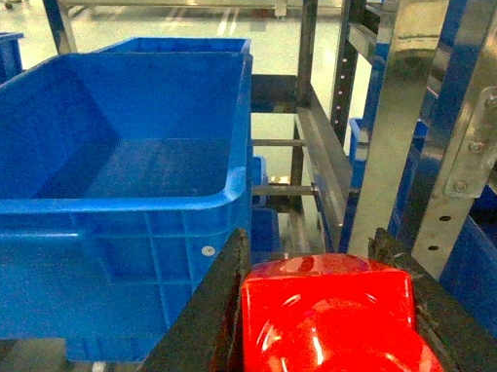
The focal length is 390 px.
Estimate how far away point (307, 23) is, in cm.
100.2
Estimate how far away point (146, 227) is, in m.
0.28
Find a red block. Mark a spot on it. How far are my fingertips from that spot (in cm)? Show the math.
Where the fingertips would meet: at (302, 236), depth ≈ 10.1 cm
Red block: at (326, 318), depth ≈ 6.5 cm
Ahead = object depth - fingertip depth = 6.5 - 10.1 = -3.6 cm
Right of the fingertips ≈ 0.1 cm
Down from the fingertips ≈ 0.6 cm
Total distance = √(ahead² + right² + down²) = √((-3.6)² + 0.1² + 0.6²) = 3.7 cm
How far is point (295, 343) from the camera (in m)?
0.07
